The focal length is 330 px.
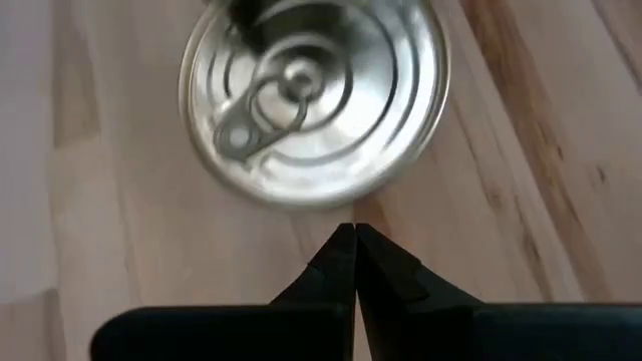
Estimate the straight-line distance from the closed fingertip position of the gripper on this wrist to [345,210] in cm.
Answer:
2.6

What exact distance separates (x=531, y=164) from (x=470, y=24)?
2.46 inches

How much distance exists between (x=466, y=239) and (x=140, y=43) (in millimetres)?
184

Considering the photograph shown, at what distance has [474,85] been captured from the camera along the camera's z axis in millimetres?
130

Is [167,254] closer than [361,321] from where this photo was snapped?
No

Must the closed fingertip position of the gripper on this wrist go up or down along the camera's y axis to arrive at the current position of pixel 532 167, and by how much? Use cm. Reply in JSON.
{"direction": "up", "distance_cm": 2.3}

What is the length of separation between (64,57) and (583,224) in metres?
0.261

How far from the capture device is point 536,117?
124 millimetres

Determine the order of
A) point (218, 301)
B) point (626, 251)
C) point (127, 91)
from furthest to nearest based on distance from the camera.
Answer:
point (127, 91) → point (218, 301) → point (626, 251)

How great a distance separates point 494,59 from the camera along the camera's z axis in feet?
0.426

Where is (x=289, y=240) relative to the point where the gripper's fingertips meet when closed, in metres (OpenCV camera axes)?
(-0.027, 0.007, 0.029)

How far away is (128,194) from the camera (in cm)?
15.8

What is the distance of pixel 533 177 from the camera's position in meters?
0.121

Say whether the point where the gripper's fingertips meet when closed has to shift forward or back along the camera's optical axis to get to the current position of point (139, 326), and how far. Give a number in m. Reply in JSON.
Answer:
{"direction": "back", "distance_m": 0.074}

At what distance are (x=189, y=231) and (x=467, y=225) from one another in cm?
12.0

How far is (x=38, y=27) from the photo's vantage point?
0.186 m

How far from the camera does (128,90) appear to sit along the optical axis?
167 mm

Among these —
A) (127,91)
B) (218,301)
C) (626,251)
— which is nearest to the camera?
(626,251)

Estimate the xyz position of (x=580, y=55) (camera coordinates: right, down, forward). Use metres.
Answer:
(0.097, -0.048, 0.123)

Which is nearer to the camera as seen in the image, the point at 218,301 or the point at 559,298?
the point at 559,298

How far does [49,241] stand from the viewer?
0.164 m

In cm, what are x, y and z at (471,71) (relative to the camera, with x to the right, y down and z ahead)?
(5.9, -4.4, 13.1)

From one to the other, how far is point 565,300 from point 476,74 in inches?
3.54

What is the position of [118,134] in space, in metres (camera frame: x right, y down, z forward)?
(-0.106, -0.023, 0.164)

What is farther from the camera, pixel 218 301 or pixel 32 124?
pixel 32 124

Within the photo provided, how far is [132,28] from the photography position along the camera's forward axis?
0.172 meters
